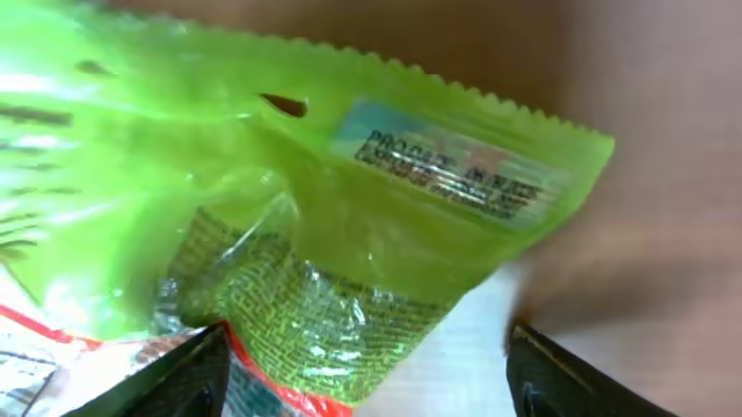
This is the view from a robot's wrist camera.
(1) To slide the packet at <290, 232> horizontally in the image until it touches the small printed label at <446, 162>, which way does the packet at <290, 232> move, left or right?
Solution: right
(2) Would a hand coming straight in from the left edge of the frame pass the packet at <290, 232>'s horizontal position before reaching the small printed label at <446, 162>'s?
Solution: yes
